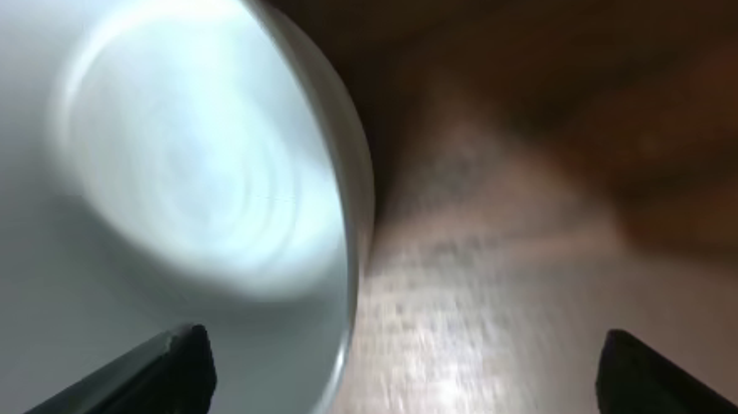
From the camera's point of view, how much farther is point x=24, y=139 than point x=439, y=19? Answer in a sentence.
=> The distance from the camera to point x=24, y=139 exceeds that to point x=439, y=19 by 2.9cm.
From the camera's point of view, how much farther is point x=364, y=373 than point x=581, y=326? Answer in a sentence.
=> The distance from the camera to point x=364, y=373 exceeds that to point x=581, y=326 by 2.2cm.
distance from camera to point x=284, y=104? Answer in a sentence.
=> The range from the camera to point x=284, y=104 is 13.3cm.
